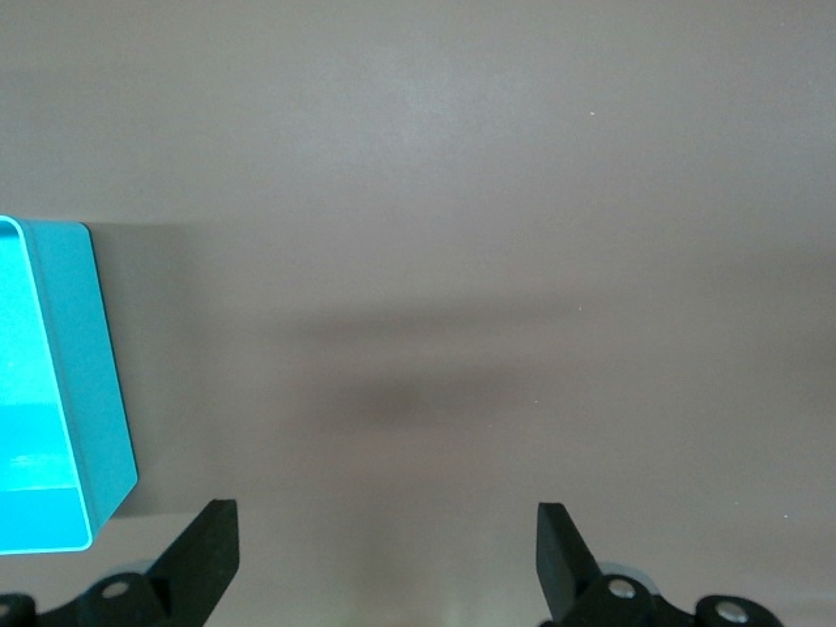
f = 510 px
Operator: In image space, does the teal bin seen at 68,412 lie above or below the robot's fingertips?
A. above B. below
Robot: A
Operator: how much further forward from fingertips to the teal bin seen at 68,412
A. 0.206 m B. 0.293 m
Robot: B
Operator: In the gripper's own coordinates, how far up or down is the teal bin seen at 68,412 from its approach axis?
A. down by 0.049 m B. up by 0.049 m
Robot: A
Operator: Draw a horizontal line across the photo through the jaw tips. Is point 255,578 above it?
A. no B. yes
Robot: A
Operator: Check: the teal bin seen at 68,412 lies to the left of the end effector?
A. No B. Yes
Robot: B
